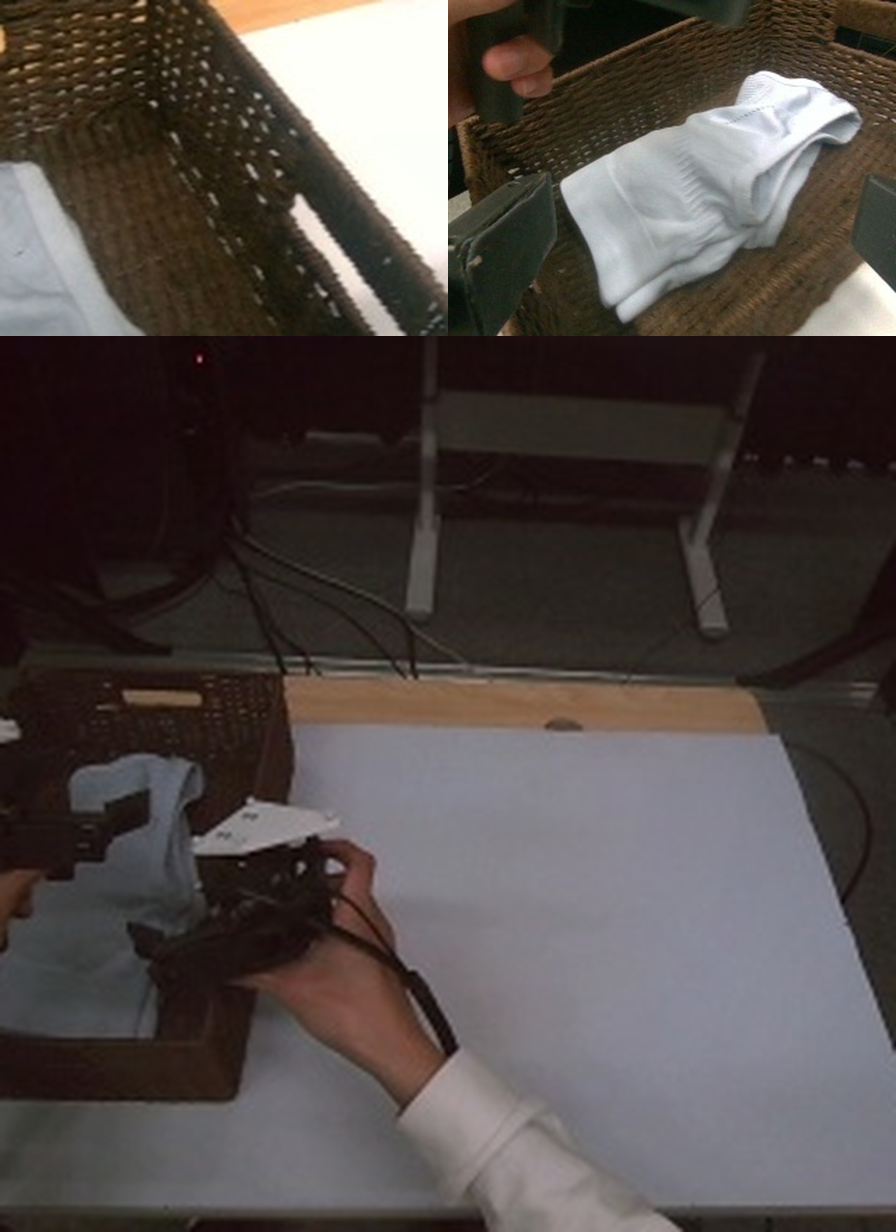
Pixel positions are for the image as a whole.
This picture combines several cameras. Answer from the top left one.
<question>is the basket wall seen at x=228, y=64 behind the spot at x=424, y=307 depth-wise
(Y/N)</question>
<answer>Y</answer>
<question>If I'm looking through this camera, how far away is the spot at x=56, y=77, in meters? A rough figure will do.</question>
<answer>about 0.34 m</answer>
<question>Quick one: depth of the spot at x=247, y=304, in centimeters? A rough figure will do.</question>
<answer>about 31 cm</answer>
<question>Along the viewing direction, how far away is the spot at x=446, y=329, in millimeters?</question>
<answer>about 196 mm</answer>
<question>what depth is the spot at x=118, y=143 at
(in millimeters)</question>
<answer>about 367 mm</answer>
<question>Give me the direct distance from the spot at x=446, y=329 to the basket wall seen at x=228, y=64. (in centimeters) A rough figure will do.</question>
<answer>about 15 cm</answer>
